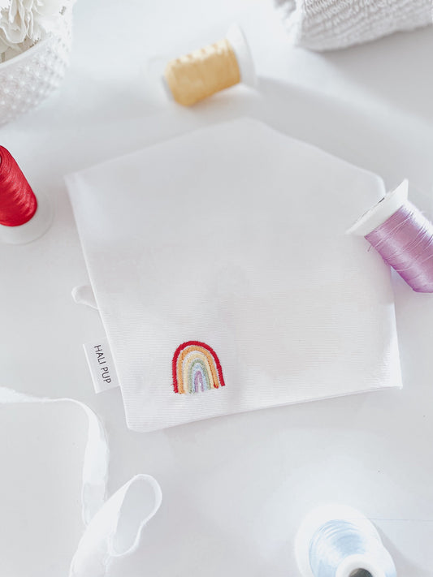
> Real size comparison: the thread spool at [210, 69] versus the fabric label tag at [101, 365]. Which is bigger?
thread spool
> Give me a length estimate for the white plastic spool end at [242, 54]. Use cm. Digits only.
3.7
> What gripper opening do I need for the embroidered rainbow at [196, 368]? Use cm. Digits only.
2.8
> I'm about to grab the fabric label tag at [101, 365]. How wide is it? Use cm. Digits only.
1.4
